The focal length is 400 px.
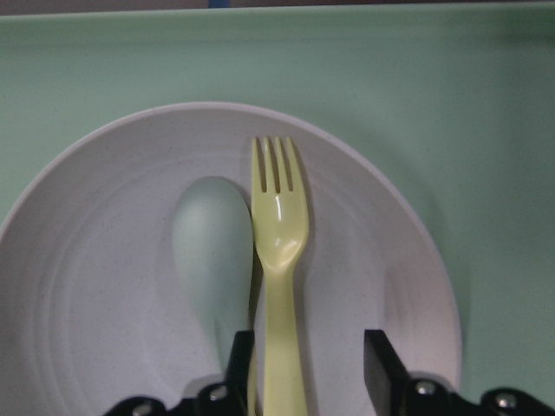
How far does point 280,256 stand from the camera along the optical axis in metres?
0.172

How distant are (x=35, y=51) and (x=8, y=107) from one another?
30 millimetres

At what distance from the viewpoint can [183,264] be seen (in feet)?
0.552

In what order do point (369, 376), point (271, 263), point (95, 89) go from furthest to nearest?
point (95, 89) → point (271, 263) → point (369, 376)

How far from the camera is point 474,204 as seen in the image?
0.590 feet

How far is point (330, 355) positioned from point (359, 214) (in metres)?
0.065

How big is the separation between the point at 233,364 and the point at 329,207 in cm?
7.8

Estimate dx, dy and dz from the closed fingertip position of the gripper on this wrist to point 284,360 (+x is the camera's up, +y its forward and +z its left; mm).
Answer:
(-7, 12, 10)

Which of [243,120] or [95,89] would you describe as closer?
[243,120]

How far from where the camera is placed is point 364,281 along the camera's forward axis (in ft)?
0.582

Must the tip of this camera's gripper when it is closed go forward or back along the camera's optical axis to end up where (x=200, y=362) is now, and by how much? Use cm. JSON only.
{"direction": "forward", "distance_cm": 2.5}

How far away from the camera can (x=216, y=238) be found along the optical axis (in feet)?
0.546

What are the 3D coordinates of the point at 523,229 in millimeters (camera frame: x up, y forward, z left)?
(-9, 178, -109)

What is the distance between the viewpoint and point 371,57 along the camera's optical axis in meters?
0.183

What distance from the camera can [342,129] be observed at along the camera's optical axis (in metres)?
0.184

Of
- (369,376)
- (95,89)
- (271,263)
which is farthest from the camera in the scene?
(95,89)

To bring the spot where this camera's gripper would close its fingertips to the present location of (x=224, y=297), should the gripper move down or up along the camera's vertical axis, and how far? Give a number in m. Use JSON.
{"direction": "up", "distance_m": 0.021}

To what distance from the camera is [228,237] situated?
168 millimetres

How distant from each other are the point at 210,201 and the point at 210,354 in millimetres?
70

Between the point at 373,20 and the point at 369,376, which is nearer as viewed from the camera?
the point at 369,376

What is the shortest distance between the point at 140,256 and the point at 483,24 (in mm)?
186

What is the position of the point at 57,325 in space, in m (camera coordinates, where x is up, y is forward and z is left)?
(-0.054, 0.188, 0.103)

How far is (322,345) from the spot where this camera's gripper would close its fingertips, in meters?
0.022

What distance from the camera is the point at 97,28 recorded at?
0.190 meters

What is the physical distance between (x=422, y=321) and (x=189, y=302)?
0.097 meters

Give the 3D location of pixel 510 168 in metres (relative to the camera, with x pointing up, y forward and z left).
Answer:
(0.018, 0.178, -0.103)

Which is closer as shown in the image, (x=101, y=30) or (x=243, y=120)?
(x=243, y=120)
